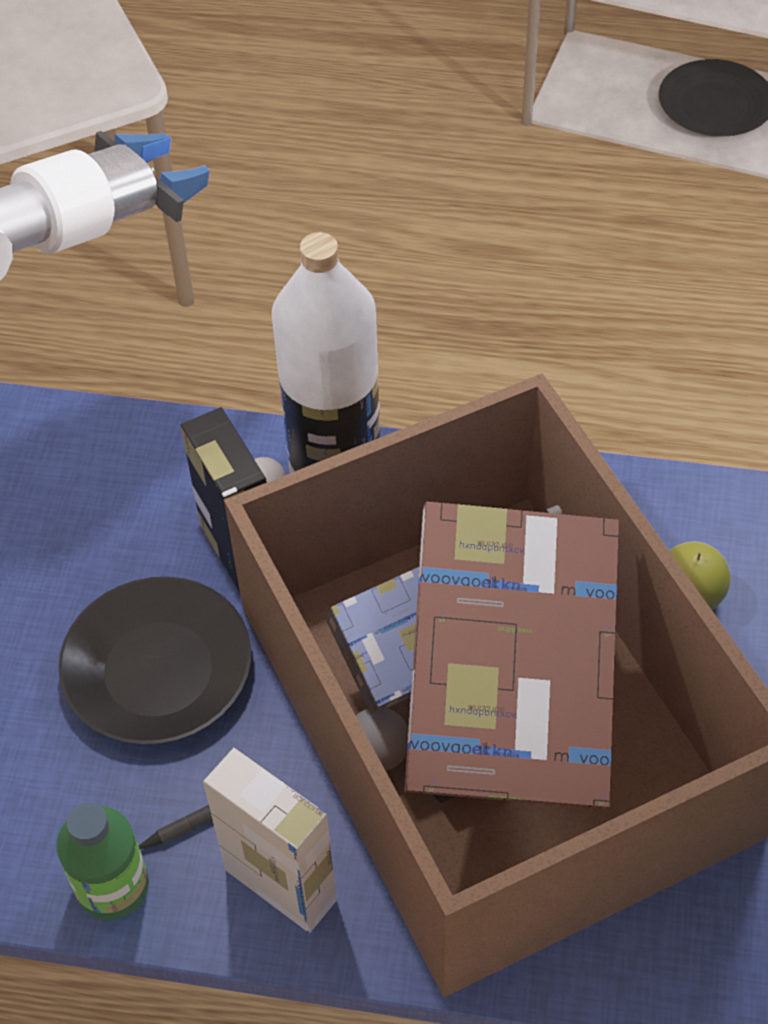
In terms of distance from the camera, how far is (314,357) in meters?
1.374

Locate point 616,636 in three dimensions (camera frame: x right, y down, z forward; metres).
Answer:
(0.207, 0.111, 1.468)

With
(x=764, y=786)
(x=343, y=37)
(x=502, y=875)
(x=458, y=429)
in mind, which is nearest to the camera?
(x=502, y=875)

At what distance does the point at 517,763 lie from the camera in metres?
1.262

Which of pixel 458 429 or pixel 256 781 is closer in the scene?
pixel 256 781

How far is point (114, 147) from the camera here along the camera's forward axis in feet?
4.182

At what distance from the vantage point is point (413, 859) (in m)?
1.181

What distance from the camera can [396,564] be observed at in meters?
1.518

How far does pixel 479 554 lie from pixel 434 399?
4.734 ft

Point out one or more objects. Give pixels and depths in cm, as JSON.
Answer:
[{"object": "bottle", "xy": [326, 357], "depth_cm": 137.3}, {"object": "book", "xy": [513, 656], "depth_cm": 128.4}]

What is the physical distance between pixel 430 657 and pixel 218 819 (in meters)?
0.204

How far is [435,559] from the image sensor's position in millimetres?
1299

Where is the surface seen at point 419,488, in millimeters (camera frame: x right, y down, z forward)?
(31, -21, 1458)

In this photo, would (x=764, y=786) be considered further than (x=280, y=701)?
No

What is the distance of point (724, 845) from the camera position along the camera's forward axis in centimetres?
131.9

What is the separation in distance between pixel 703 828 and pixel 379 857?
257 millimetres

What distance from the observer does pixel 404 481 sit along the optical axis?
1439 mm

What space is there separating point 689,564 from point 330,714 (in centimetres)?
37.0
